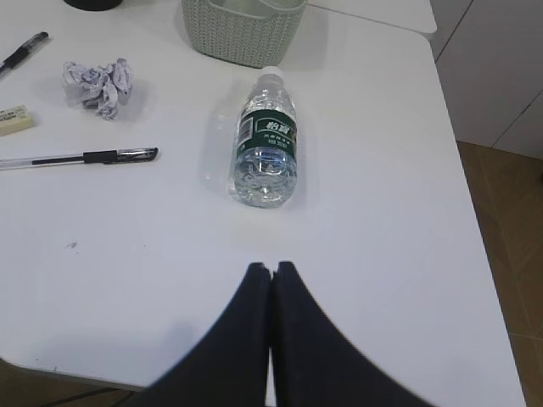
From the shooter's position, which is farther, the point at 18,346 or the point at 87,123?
the point at 87,123

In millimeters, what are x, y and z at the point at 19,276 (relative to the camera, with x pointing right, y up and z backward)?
(-198, -69, -327)

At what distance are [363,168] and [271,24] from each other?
19.8 cm

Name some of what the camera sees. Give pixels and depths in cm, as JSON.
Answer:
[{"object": "bottle", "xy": [267, 140], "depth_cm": 39.2}]

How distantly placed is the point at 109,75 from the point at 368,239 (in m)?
0.32

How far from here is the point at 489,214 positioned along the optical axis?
4.738 ft

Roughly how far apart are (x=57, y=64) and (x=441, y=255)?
46.9 cm

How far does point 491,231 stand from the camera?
4.589 ft

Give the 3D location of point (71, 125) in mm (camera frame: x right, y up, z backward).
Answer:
(-207, 63, -428)

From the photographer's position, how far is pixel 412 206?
1.496 feet

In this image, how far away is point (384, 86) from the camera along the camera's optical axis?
0.58 m

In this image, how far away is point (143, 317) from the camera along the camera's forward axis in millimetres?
327

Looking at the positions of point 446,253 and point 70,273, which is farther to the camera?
point 446,253

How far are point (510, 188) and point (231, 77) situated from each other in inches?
54.37

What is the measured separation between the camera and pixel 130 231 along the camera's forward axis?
1.213 ft

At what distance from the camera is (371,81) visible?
583 millimetres

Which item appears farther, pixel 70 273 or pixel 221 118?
pixel 221 118

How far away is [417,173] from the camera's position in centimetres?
48.9
